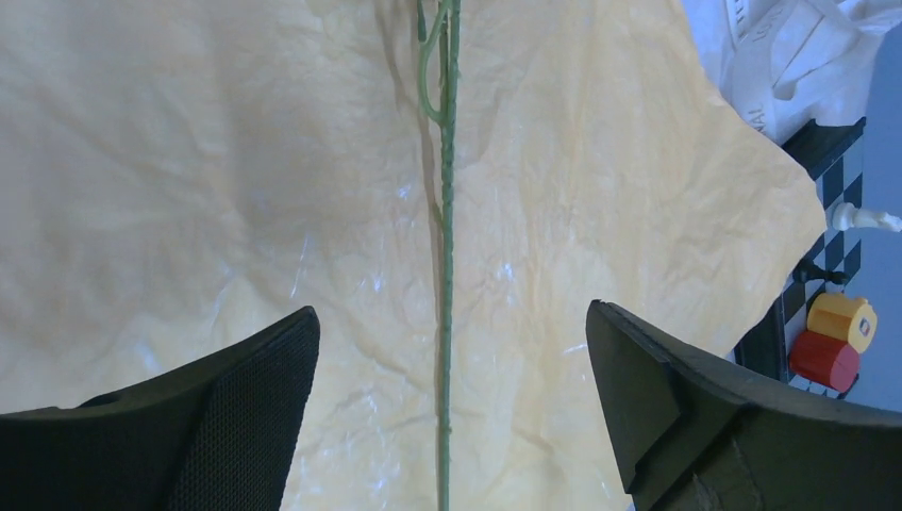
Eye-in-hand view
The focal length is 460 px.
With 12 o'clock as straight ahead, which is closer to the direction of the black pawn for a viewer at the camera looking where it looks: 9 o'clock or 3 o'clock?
3 o'clock
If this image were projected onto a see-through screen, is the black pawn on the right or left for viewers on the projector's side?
right
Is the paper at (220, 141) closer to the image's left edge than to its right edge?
yes
